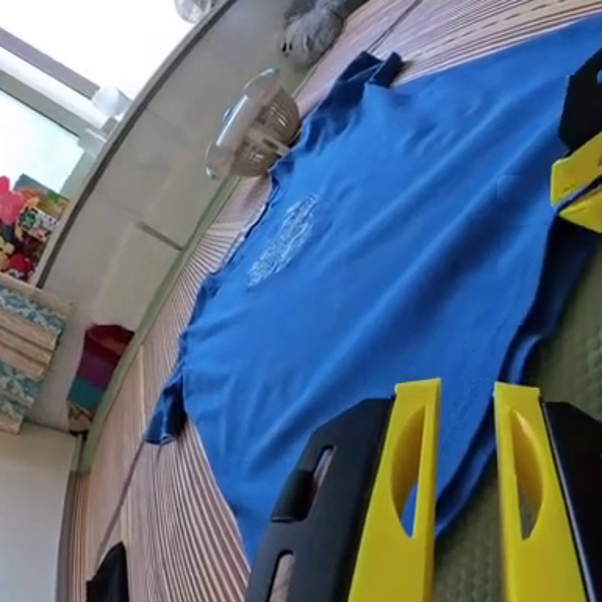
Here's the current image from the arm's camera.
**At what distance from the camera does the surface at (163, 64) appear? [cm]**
approx. 277.1 cm

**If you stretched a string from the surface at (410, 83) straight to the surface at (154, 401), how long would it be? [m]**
approx. 1.207 m

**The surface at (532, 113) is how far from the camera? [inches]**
approx. 16.6 in

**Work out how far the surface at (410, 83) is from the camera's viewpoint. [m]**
approx. 0.785 m

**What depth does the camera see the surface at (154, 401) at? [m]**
approx. 1.465 m

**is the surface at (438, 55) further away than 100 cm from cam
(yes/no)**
no

